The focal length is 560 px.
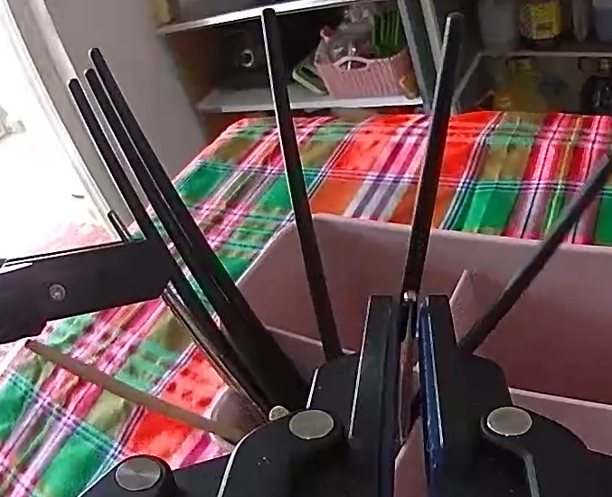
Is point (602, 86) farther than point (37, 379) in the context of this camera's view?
Yes

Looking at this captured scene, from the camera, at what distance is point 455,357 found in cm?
9.8

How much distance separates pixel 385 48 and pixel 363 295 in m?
1.040

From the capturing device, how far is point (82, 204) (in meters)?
2.191

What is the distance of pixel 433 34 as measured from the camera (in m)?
1.072

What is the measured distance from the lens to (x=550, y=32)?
121.4 cm

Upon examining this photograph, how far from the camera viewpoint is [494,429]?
7.9 centimetres

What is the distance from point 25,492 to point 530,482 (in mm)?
388

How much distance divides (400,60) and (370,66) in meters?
0.069

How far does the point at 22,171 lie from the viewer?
9.451ft

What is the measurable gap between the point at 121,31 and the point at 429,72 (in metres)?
0.787

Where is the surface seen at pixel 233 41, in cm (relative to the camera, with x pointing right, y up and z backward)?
(-21.4, 56.4, -146.2)

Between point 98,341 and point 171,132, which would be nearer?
point 98,341

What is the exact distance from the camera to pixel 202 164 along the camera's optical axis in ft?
1.981

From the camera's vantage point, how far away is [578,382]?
19.5 centimetres

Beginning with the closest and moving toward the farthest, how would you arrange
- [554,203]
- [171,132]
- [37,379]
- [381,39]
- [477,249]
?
[477,249]
[554,203]
[37,379]
[381,39]
[171,132]

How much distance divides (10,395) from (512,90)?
1.332 meters

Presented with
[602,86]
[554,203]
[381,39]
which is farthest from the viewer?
[602,86]

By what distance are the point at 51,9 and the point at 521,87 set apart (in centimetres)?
121.5

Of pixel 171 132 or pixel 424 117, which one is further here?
pixel 171 132

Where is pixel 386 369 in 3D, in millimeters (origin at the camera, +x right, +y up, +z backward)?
(14, -22, -97)

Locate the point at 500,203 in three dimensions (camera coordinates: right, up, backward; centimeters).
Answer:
(14.6, 3.2, -40.3)

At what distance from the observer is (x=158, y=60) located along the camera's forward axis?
1.413 metres
